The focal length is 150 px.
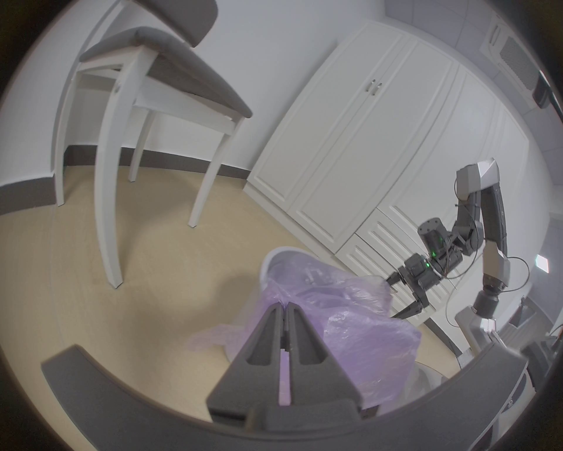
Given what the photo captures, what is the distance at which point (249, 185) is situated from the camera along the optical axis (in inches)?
42.66

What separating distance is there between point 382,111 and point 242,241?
101.9 cm

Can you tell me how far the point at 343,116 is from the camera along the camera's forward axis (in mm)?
726

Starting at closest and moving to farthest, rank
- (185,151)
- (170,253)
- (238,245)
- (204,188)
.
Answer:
(170,253), (204,188), (238,245), (185,151)

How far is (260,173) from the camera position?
1021 millimetres

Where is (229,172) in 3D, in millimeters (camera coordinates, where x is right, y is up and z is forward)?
(-419, 431, 1160)

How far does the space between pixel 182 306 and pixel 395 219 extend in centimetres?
96.7

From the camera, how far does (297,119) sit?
847mm

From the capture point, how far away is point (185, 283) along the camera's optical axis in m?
0.346

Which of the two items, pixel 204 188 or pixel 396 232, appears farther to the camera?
pixel 396 232

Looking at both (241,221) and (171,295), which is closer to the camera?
(171,295)

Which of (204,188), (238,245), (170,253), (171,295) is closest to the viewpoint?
(171,295)

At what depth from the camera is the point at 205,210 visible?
0.648 meters

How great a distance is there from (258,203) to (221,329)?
2.894 ft

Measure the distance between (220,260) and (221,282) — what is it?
0.089 metres

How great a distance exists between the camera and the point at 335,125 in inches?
29.84

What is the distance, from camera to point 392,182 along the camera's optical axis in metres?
0.680

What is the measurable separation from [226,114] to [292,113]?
0.701 m

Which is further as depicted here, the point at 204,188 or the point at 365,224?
the point at 365,224

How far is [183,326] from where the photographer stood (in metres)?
0.261

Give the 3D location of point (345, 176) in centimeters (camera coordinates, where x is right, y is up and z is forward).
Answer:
(36.2, 27.7, 78.5)

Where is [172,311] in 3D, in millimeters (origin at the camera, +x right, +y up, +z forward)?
(-244, -192, 270)

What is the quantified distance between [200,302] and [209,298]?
2.9cm
